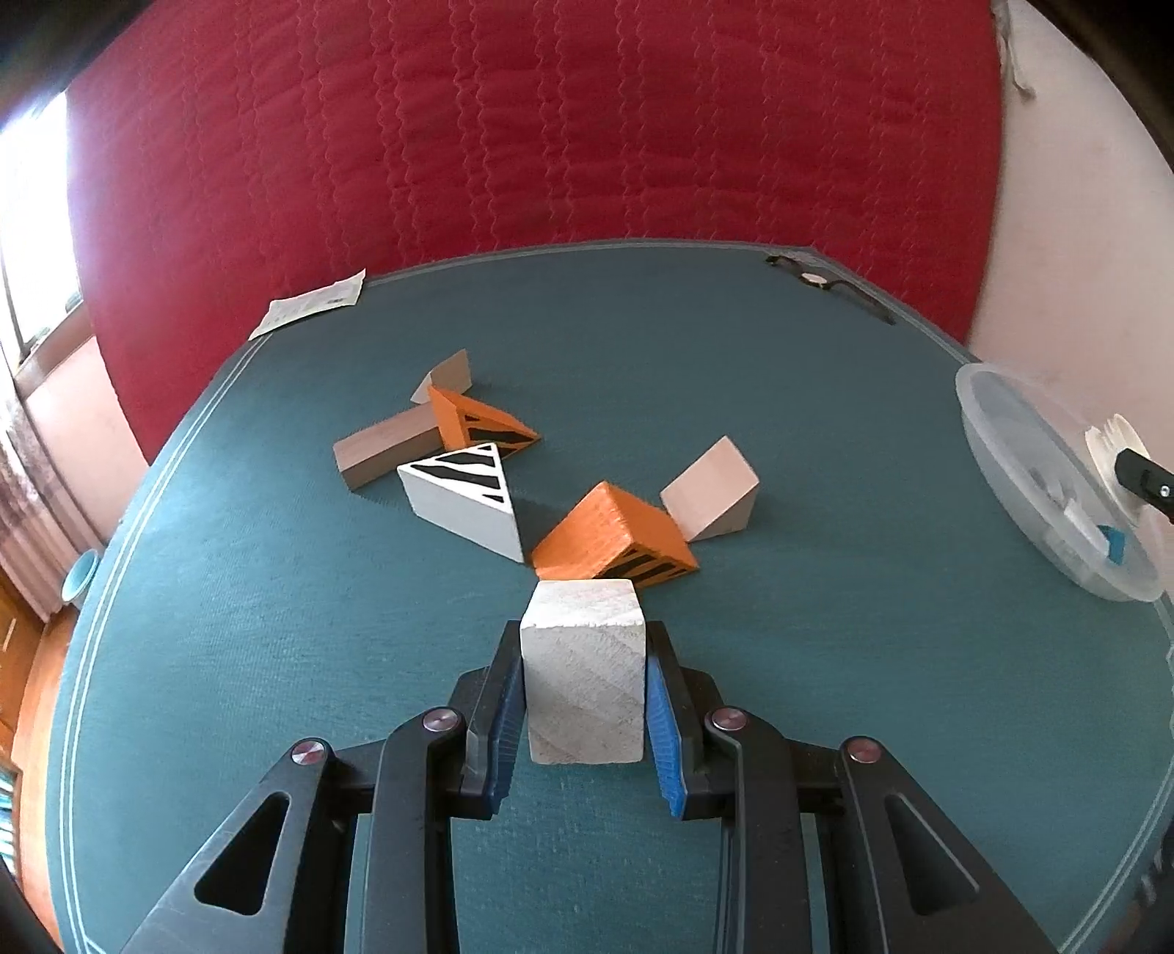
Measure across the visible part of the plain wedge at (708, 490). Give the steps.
Physical size ≈ 3.4 cm
Opposite edges: (689, 466), (740, 530)
Apparent size = √((740 − 689)² + (530 − 466)²) = 82 px
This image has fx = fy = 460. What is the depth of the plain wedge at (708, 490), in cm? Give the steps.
Depth = focal length × physical size / apparent size = 460 × 3.4 / 82 = 19.1 cm
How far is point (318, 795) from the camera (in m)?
0.055
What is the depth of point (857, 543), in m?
0.175
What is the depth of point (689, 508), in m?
0.183
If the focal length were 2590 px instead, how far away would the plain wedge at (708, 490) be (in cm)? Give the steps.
Depth = focal length × physical size / apparent size = 2590 × 3.4 / 82 = 107.4 cm
